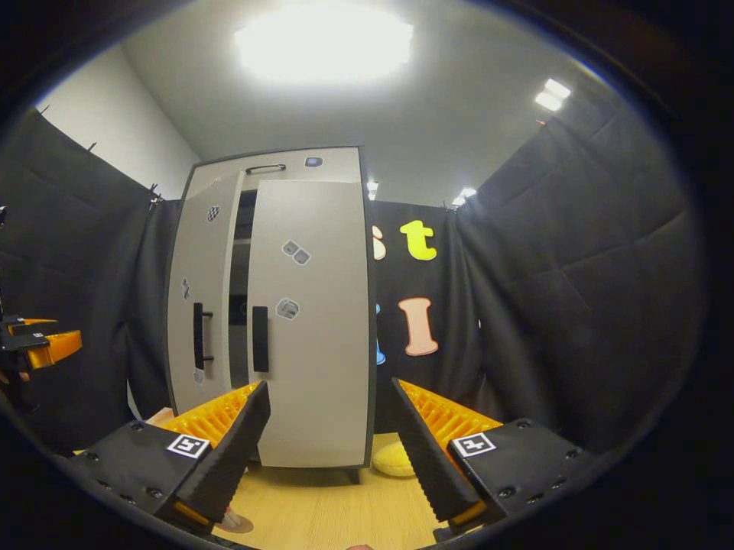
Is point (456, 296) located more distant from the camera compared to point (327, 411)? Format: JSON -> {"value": true}
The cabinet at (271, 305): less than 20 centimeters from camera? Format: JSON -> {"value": false}
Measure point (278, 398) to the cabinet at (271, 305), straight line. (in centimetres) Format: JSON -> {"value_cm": 20.6}
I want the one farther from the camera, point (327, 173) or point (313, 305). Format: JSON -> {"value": "point (327, 173)"}
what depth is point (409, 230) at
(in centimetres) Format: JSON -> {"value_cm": 125.3}
